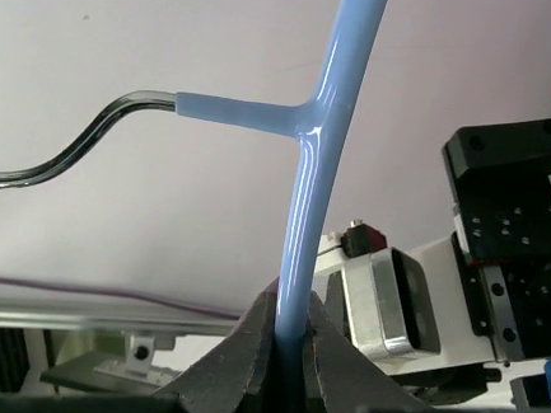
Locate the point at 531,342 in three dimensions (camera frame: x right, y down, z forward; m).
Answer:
(0.106, 0.056, 0.198)

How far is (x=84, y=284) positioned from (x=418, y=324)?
654mm

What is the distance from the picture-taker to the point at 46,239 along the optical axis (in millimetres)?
697

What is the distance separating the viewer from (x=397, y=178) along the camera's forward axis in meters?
0.675

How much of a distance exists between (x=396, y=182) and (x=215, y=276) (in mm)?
302

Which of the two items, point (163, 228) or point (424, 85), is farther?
point (163, 228)

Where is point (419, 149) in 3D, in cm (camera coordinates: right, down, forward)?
(19.0, -7.5, 65.2)

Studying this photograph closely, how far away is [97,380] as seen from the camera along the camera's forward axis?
26.68 inches

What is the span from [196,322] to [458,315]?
0.608 metres

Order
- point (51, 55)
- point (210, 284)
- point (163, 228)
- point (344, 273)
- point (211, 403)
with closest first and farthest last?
point (211, 403) → point (344, 273) → point (51, 55) → point (163, 228) → point (210, 284)

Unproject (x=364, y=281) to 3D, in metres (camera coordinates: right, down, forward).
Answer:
(0.035, 0.029, 0.191)

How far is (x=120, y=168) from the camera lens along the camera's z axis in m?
0.644

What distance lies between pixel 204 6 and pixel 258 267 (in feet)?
1.228

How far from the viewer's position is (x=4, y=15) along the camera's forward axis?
0.535 metres

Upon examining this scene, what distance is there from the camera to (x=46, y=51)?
558mm

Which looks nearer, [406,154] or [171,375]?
[406,154]

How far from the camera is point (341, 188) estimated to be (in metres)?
0.679

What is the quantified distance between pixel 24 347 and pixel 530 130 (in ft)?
13.068

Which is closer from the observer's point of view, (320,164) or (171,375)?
(320,164)

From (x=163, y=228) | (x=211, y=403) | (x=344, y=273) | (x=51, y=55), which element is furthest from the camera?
(x=163, y=228)

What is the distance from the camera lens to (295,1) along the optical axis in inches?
21.28

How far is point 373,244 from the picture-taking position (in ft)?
0.643

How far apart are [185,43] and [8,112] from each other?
223 mm
